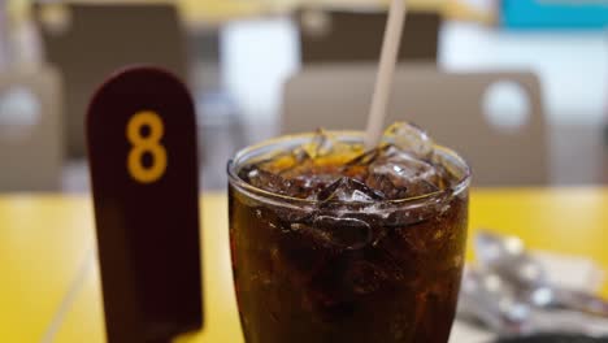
how much behind the point at (265, 261) is the point at (517, 263)
A rough figure will do. Write numbers in words.
Fourteen centimetres.
Is the ice cube at pixel (403, 174) less than 20 centimetres away from where the picture was taken?
No.
What depth would a depth sensor at the camera report for the point at (439, 165)? A rough figure will do. Write numbers in words.
Forty-two centimetres.
Looking at this photo, what's the depth of the point at (247, 221)? A rough figure will do. Write numbers in words.
Thirty-nine centimetres.
